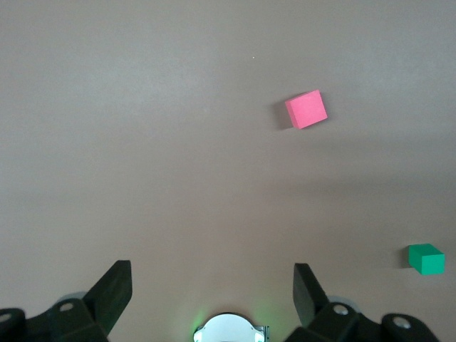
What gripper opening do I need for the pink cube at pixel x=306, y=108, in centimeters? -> I'd put it at 6.7 cm.
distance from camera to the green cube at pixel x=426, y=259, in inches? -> It's 24.4 in away.
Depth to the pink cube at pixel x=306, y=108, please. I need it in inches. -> Roughly 21.5 in from the viewpoint.
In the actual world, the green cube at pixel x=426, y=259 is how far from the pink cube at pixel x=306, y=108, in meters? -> Roughly 0.442 m.
